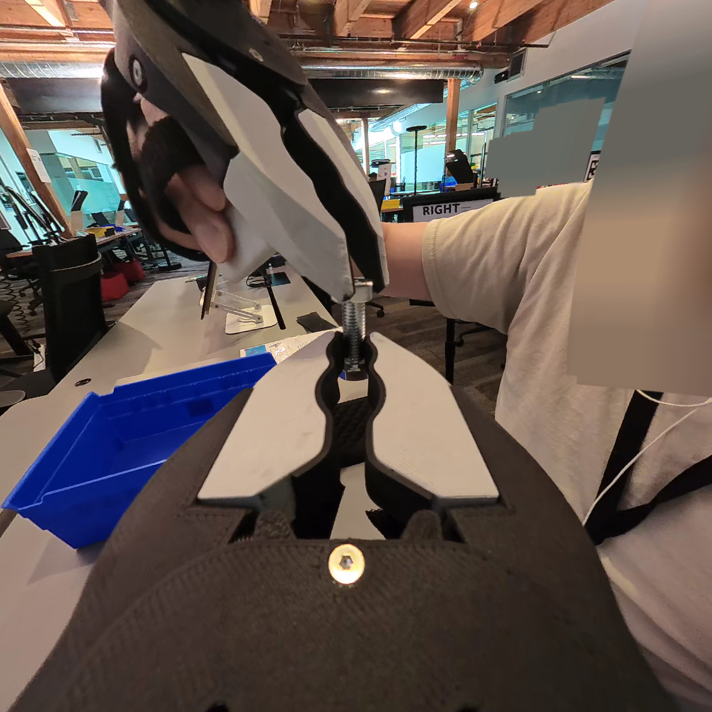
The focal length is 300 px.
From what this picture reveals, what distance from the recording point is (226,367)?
0.52 m

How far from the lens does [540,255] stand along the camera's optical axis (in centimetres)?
30.5

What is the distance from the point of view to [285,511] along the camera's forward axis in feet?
0.22

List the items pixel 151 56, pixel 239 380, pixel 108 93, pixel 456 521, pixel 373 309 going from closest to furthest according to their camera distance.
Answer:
pixel 456 521 → pixel 151 56 → pixel 108 93 → pixel 239 380 → pixel 373 309

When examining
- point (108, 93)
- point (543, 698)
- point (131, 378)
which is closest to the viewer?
point (543, 698)

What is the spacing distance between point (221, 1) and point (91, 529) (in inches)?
18.79

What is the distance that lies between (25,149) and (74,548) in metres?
6.84

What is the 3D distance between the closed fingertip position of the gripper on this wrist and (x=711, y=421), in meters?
0.25

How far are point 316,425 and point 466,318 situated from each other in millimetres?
359

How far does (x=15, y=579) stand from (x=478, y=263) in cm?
62.1

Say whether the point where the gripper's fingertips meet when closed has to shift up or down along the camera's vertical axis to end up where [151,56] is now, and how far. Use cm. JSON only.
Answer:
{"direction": "up", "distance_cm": 7.8}

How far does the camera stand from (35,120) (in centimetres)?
476.9

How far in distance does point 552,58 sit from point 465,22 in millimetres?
1531

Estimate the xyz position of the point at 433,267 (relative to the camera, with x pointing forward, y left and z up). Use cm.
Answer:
(36.2, -9.4, 10.7)

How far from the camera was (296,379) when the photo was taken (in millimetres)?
98

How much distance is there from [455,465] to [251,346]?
2.826 ft

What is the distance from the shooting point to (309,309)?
1104 mm

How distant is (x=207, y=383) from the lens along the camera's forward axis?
1.698 ft

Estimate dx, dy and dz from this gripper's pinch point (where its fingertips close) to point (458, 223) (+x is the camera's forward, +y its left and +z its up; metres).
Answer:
(0.204, -0.120, 0.145)

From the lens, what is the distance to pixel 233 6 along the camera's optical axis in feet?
0.42

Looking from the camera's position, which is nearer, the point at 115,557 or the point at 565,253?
the point at 115,557

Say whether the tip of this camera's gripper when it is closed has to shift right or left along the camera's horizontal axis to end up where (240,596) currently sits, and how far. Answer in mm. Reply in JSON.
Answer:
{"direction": "left", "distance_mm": 18}

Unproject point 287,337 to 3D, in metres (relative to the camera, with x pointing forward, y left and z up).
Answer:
(0.904, 0.208, 0.057)

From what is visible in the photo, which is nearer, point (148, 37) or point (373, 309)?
point (148, 37)

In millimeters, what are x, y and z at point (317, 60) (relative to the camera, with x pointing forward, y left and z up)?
(4765, 606, 4717)

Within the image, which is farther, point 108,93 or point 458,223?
point 458,223

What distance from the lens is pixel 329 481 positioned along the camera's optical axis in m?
0.08
